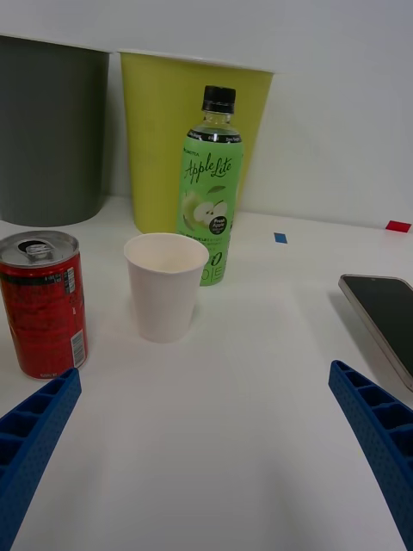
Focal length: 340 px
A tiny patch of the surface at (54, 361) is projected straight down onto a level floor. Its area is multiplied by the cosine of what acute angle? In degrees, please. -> 89
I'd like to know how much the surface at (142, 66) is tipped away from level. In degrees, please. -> 80
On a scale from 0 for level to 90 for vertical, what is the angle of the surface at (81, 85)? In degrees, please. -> 79
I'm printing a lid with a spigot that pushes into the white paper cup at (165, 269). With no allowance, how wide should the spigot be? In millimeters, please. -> 62
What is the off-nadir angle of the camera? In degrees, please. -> 59
